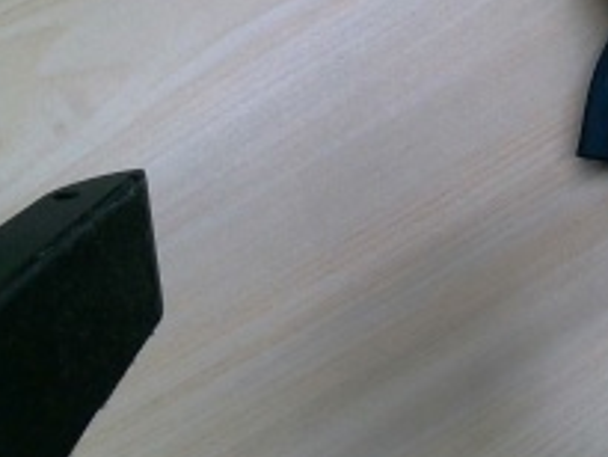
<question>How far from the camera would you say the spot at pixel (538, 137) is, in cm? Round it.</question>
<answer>16cm.</answer>
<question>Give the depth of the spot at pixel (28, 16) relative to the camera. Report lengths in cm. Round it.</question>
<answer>20cm.</answer>
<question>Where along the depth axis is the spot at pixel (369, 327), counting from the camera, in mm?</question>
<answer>168mm.</answer>
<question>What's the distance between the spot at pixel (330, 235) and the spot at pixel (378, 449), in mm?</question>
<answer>56mm.</answer>
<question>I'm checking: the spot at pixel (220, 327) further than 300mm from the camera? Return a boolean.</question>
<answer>False</answer>
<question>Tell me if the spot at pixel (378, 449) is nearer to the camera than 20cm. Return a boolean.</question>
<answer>True</answer>
